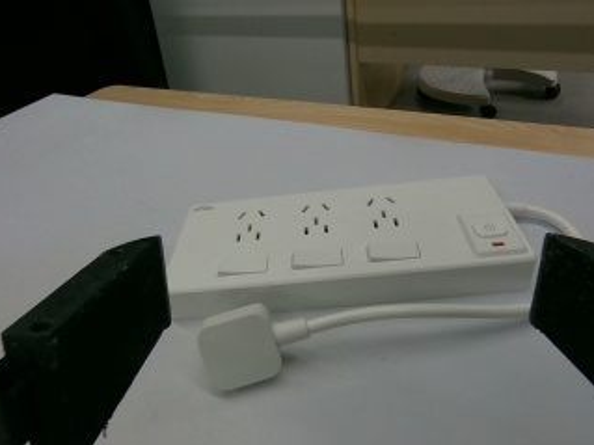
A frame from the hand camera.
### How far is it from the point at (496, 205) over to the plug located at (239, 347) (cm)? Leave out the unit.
17.7

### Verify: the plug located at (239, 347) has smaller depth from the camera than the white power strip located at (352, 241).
Yes.

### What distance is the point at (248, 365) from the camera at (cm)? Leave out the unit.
19.7

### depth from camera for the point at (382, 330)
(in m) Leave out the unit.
0.220

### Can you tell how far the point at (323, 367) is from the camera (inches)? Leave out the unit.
8.2

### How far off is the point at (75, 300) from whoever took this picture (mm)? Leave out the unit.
68

